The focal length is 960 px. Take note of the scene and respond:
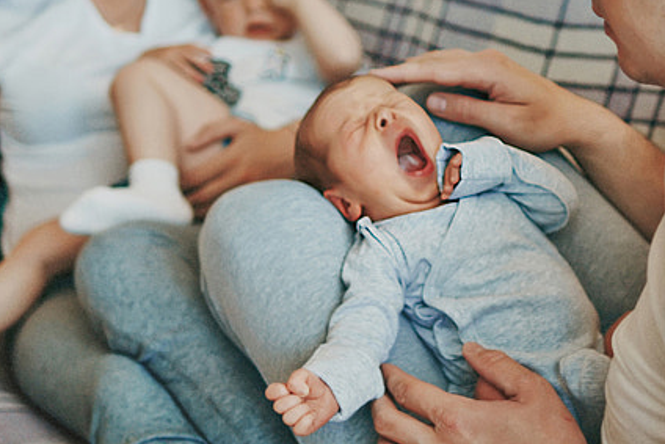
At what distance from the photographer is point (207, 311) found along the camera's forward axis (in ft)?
4.18

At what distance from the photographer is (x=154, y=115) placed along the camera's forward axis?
1.66 metres

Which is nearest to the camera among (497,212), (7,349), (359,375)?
(359,375)

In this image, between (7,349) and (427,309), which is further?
(7,349)

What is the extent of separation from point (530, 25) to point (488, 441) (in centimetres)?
86

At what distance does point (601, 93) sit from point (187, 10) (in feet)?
2.91

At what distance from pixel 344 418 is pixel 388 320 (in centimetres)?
10

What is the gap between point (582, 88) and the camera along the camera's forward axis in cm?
143

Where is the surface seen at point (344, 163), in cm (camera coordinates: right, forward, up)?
(1, 111, 7)

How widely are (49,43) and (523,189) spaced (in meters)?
1.03

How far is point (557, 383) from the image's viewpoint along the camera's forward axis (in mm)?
928

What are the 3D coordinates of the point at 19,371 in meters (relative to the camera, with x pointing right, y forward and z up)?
(-0.45, 1.47, -0.21)

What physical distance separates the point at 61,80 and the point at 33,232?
308 millimetres

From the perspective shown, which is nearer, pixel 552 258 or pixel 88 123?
pixel 552 258

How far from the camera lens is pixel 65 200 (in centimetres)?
174

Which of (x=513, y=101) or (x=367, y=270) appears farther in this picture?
(x=513, y=101)

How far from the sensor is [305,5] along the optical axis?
1.73 m

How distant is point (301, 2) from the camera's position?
5.68 ft

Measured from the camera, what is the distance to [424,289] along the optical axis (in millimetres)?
1036

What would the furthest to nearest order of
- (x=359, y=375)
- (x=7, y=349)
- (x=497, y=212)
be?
(x=7, y=349), (x=497, y=212), (x=359, y=375)

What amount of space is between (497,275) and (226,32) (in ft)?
3.35

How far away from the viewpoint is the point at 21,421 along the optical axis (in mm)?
1375

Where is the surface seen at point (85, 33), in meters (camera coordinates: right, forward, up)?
(-0.45, 1.80, 0.35)
